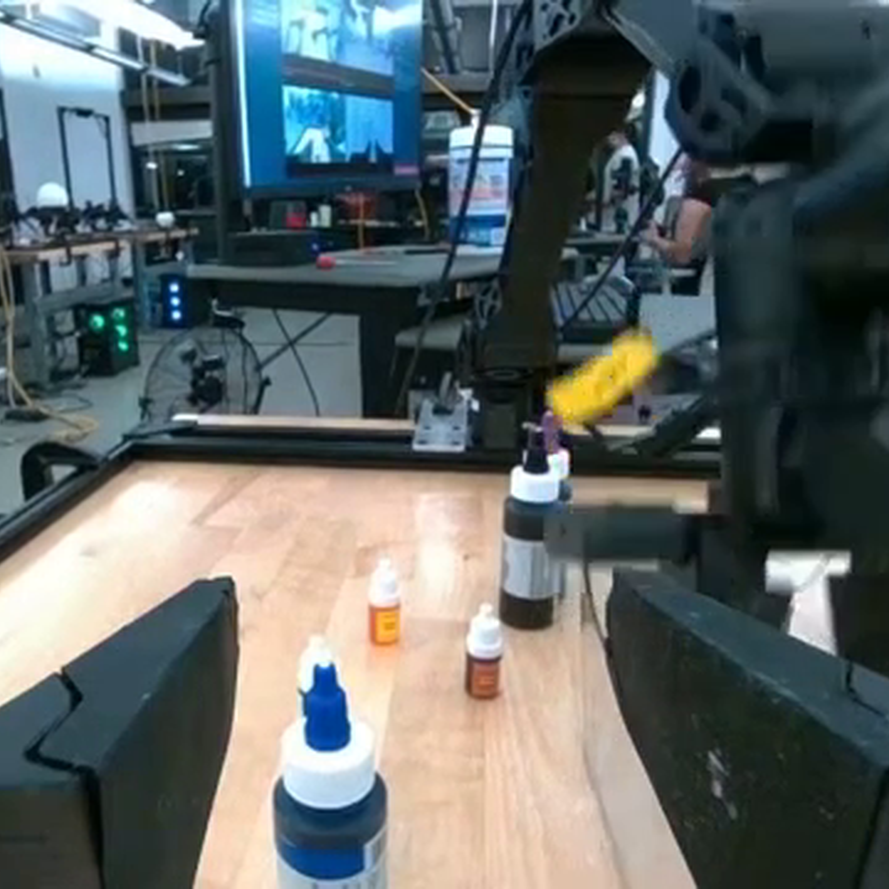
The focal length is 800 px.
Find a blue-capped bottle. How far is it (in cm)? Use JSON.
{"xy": [332, 786], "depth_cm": 22.6}
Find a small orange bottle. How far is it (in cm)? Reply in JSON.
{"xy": [381, 584], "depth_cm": 46.7}
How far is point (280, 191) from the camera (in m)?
1.259
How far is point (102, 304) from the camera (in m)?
4.488
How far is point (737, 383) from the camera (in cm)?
27.1
